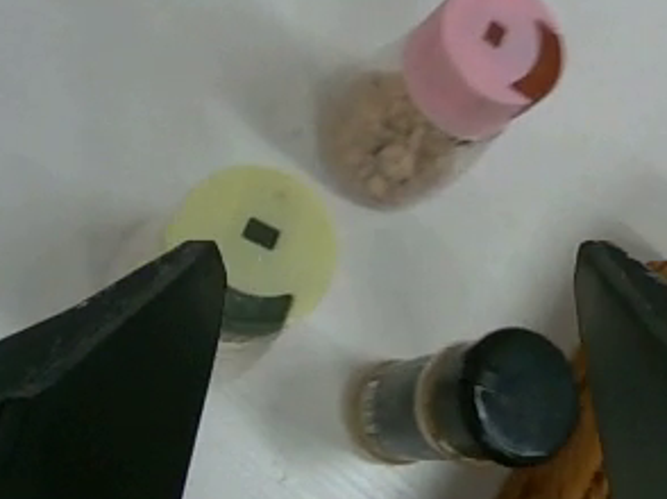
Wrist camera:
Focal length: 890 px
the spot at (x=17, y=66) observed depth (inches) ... 13.4
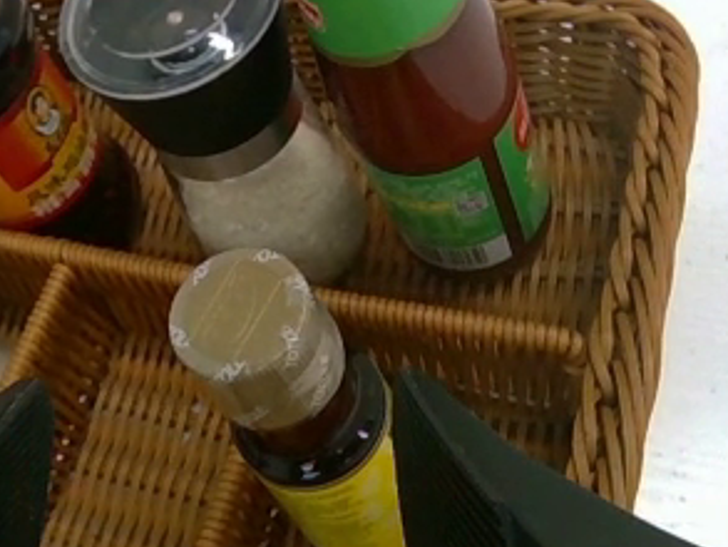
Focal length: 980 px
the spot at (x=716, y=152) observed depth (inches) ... 14.2
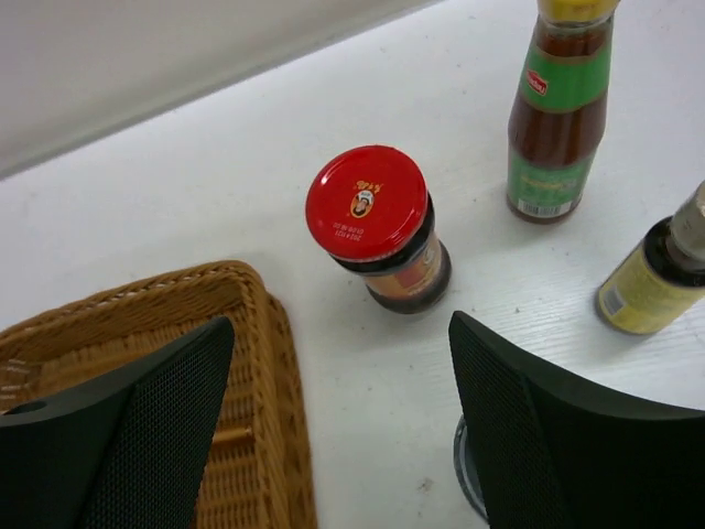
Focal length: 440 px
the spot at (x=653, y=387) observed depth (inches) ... 10.7
